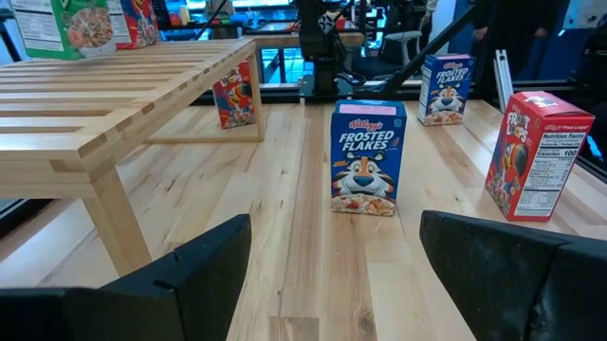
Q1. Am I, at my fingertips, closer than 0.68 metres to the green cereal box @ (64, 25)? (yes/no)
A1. yes

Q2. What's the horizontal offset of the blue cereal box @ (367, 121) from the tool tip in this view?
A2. Around 0.052 metres right.

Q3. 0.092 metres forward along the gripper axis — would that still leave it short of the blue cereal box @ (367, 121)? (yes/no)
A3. yes

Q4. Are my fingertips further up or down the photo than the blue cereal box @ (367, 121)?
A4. In the photo, the fingertips appear further down.

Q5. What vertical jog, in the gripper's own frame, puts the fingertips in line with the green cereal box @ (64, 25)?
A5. The gripper should go 0.090 metres up.

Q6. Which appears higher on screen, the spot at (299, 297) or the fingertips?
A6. In the frame, the fingertips appear higher than the spot at (299, 297).

